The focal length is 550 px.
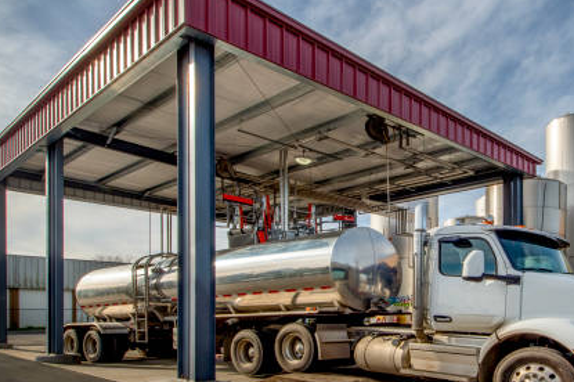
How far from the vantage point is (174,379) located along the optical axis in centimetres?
932

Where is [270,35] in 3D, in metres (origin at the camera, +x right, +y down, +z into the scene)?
(-0.29, -2.88, 10.29)

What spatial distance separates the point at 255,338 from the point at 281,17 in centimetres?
636

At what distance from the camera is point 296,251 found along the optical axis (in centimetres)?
1072

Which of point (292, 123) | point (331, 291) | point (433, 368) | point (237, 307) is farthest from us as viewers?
point (292, 123)

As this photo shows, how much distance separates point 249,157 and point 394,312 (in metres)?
8.10

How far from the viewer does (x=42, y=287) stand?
40740mm

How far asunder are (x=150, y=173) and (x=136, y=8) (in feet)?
31.0

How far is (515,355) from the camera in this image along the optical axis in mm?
6806

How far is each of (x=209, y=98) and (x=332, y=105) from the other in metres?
4.33

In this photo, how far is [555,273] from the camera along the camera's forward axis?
7380 mm

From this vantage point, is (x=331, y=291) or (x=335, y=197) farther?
(x=335, y=197)

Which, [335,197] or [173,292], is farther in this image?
[335,197]

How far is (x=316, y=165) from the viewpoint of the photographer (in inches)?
717

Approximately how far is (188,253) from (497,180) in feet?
39.0

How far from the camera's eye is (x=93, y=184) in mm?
21210

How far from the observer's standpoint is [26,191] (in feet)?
67.9

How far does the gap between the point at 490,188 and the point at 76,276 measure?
32192 mm

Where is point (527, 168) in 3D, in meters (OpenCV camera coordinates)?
(7.63, -0.73, 16.80)

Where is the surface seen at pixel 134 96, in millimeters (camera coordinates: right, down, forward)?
(-3482, -2185, 13127)

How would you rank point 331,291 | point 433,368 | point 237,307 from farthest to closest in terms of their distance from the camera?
point 237,307, point 331,291, point 433,368

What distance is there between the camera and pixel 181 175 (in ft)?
31.5

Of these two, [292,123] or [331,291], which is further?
[292,123]
